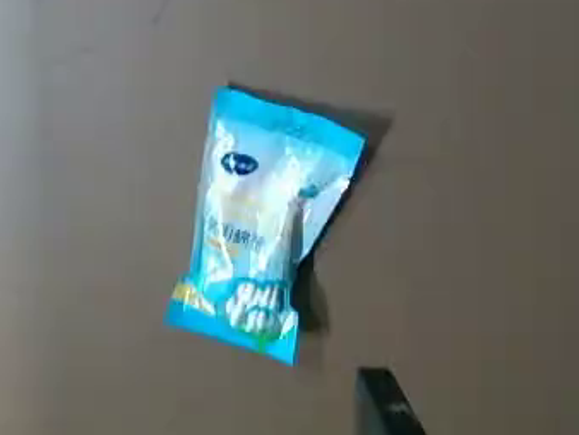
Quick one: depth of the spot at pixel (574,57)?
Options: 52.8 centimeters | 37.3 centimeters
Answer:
37.3 centimeters
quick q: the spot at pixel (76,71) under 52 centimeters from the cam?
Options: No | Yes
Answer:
Yes
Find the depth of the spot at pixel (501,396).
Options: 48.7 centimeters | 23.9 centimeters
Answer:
48.7 centimeters
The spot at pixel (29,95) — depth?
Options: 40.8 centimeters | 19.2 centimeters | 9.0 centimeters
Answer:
40.8 centimeters
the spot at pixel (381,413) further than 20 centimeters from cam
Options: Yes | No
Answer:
No
